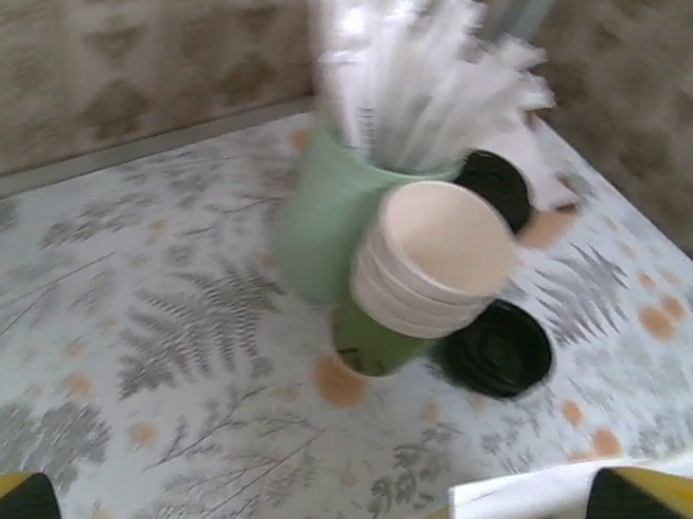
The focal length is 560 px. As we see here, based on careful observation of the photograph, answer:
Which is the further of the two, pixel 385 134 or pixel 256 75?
pixel 256 75

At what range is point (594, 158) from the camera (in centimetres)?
80.7

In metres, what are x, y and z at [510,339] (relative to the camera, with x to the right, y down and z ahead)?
(0.143, 0.070, 0.497)

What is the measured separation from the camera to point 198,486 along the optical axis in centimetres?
35.9

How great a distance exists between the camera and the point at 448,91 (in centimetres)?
35.5

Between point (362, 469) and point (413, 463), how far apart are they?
0.141ft

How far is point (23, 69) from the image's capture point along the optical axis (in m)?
0.414

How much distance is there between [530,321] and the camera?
496 mm

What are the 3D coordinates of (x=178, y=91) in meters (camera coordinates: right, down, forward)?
(-0.160, -0.160, 0.532)

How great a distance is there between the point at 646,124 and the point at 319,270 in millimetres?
528

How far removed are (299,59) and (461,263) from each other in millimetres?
338

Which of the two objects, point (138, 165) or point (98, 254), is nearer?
point (98, 254)

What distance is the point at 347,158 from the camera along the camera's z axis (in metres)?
0.365

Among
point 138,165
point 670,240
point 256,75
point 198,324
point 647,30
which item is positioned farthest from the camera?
point 670,240

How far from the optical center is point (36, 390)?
0.360 metres

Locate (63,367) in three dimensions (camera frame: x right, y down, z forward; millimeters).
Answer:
(-198, 76, 375)

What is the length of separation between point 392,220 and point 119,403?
0.225 meters

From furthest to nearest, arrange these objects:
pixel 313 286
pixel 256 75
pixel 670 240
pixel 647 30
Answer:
pixel 670 240, pixel 647 30, pixel 256 75, pixel 313 286

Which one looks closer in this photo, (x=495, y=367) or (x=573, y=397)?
(x=495, y=367)

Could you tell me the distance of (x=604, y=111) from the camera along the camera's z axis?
77.5cm

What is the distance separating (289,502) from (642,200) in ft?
2.115

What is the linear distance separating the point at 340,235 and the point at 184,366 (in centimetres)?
15.1

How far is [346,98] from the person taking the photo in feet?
1.096
